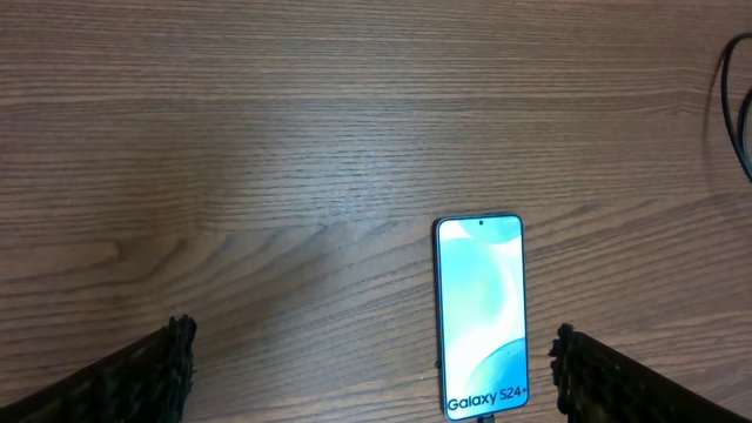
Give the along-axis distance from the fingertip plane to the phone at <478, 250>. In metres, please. Roughly 0.183 m.
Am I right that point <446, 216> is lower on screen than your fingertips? No.
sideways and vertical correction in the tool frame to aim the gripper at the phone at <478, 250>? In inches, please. The gripper should go 3.1 in right and 3.4 in down.
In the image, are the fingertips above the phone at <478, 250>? No.
